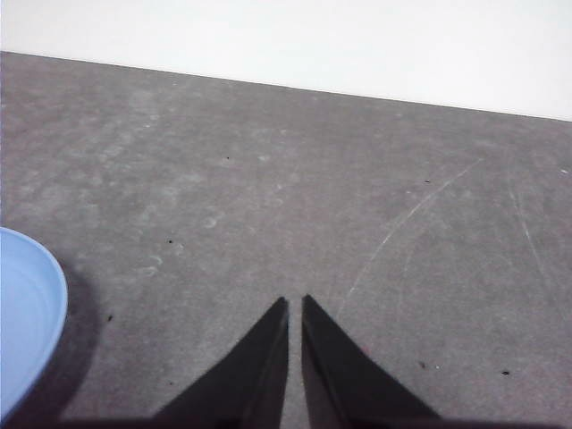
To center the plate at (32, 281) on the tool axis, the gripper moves 16.7 centimetres left and 6.2 centimetres down.
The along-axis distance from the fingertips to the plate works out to 12.2 centimetres.
